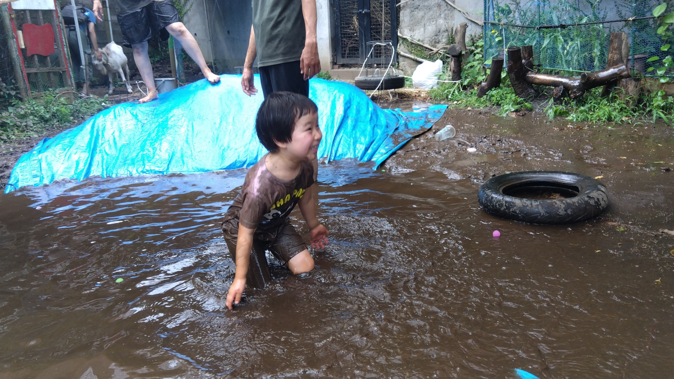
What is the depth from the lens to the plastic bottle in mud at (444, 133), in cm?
531.6
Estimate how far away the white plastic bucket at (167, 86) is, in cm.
621.1
